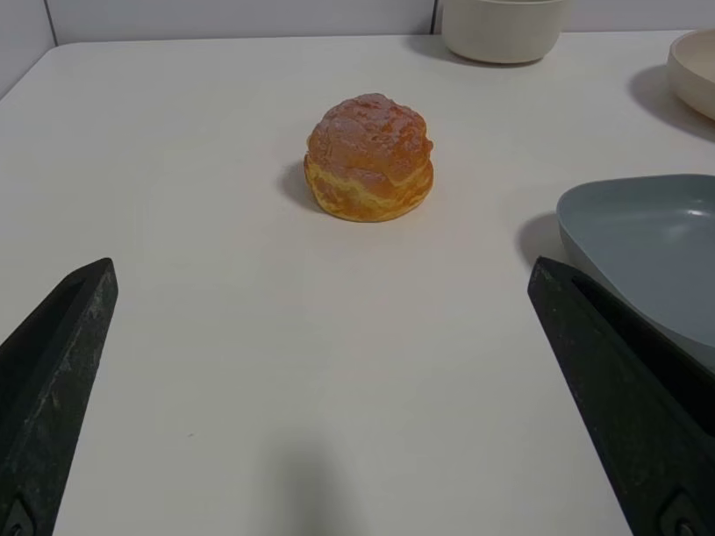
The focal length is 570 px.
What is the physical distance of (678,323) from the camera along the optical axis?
0.927ft

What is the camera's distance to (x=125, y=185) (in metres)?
0.35

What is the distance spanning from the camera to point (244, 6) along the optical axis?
1.854 feet

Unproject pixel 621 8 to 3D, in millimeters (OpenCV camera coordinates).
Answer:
(266, -266, 629)

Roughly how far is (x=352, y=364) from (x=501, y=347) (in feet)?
0.23

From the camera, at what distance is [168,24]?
56.5cm

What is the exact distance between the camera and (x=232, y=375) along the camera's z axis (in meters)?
0.24

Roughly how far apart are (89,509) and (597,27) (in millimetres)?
652

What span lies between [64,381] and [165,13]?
0.57 meters

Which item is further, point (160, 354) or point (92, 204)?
point (92, 204)

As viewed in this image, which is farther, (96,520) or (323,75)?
(323,75)

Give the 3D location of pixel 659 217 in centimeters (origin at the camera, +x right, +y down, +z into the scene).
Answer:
(16.4, -2.8, 34.0)

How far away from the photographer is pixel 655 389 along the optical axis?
0.290ft

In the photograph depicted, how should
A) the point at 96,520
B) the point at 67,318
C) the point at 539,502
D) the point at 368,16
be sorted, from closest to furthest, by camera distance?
1. the point at 67,318
2. the point at 96,520
3. the point at 539,502
4. the point at 368,16

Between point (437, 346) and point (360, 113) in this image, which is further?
point (360, 113)

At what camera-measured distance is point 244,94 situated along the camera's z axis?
0.47 m

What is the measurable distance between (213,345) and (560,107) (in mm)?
353

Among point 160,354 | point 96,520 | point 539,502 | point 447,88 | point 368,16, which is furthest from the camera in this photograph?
point 368,16

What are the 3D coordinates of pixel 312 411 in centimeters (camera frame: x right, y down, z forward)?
(-1.9, 5.9, 23.3)

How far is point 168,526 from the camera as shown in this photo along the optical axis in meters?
0.19

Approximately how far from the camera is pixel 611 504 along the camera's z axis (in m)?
0.21

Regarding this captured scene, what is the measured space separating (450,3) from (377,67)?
0.09m

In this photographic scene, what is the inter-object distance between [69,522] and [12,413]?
0.484 feet
